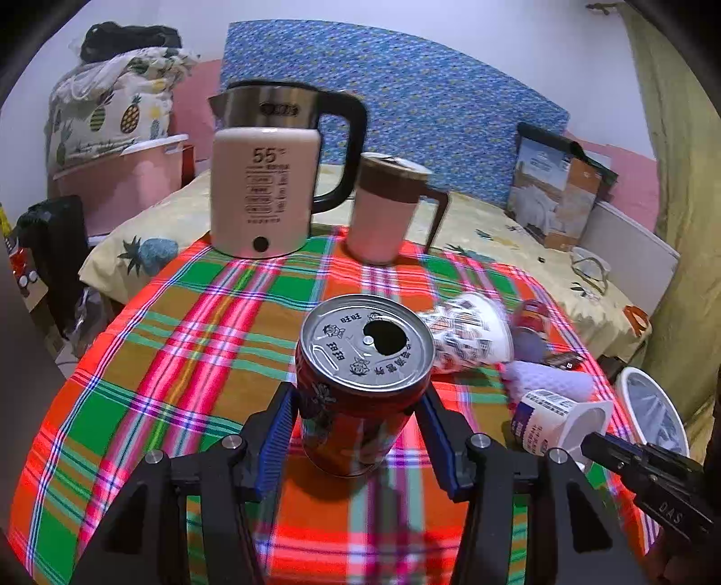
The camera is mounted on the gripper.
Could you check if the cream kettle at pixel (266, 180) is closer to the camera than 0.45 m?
yes
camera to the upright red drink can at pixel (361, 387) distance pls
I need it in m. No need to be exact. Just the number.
0.08
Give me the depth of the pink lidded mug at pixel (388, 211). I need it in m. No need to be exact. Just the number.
0.31
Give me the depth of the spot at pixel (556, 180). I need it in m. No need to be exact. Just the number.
0.94
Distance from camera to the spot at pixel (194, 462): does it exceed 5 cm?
yes
